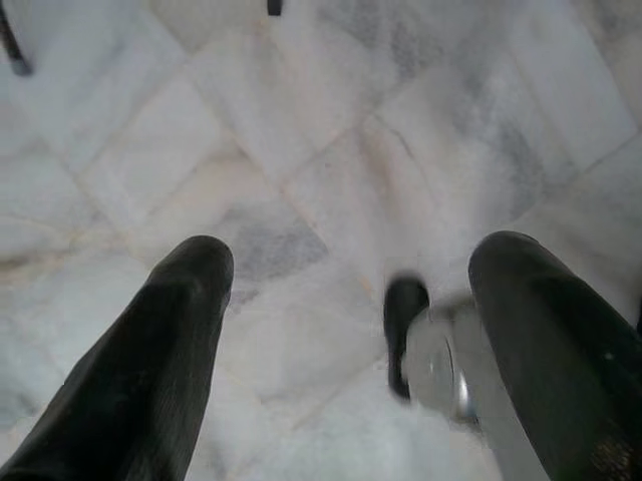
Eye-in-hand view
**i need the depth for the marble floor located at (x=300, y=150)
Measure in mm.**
646

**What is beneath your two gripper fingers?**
A pale, veined tiled floor is beneath them.

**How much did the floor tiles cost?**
Can't tell from the photo.

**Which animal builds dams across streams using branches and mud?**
The beaver

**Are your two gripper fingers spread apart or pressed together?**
They are spread apart, with a gap between them.

